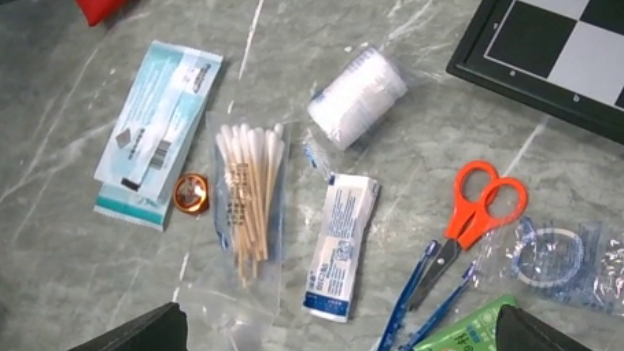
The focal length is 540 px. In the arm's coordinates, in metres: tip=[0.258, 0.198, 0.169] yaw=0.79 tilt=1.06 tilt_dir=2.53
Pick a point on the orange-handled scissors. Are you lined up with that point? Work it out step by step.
Orange-handled scissors: at (473, 221)
Where the gripper would land if lowered straight down: (434, 326)
Error right in the picture ≈ 0.024 m
Error up in the picture ≈ 0.057 m
Picture right, in the arm's axes = (cos(yaw), sin(yaw)) = (cos(0.79), sin(0.79)) = (0.704, 0.710)
Picture up, in the arm's axes = (-sin(yaw), cos(yaw)) = (-0.710, 0.704)
Move = error right * picture right + error up * picture up = 0.024 * (0.704, 0.710) + 0.057 * (-0.710, 0.704) = (-0.024, 0.057) m
New position = tip + move = (0.258, 0.198) + (-0.024, 0.057) = (0.234, 0.255) m
Length of the move = sqrt((-0.024)^2 + 0.057^2) = 0.062 m
Lined up (within 0.02 m)? 0.062 >= 0.02, so no
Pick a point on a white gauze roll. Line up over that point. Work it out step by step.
White gauze roll: at (369, 87)
Where the gripper would land if lowered straight down: (434, 326)
Error right in the picture ≈ -0.028 m
Error up in the picture ≈ 0.130 m
Picture right, in the arm's axes = (cos(yaw), sin(yaw)) = (cos(0.79), sin(0.79)) = (0.704, 0.710)
Picture up, in the arm's axes = (-sin(yaw), cos(yaw)) = (-0.710, 0.704)
Move = error right * picture right + error up * picture up = -0.028 * (0.704, 0.710) + 0.130 * (-0.710, 0.704) = (-0.112, 0.072) m
New position = tip + move = (0.258, 0.198) + (-0.112, 0.072) = (0.146, 0.270) m
Length of the move = sqrt((-0.112)^2 + 0.072^2) = 0.133 m
Lined up before the move (within 0.02 m)? 0.133 >= 0.02, so no
